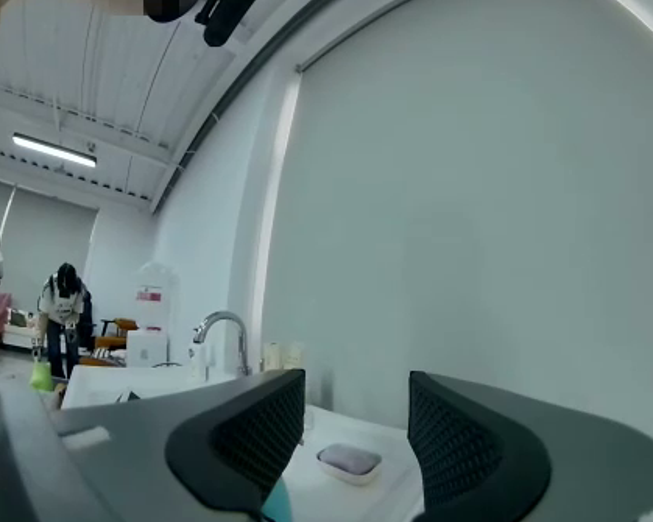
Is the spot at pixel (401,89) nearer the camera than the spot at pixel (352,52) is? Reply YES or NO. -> YES
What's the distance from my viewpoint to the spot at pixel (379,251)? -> It's roughly 62.2 centimeters from the lens.
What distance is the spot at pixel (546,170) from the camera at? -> 35.2 centimeters or so.
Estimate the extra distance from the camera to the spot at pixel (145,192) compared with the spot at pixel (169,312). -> The spot at pixel (145,192) sits 220.3 centimeters further back.
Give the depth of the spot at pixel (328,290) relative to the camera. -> The spot at pixel (328,290) sits about 72.7 centimeters away.
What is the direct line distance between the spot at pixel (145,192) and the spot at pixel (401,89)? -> The distance is about 481.1 centimeters.
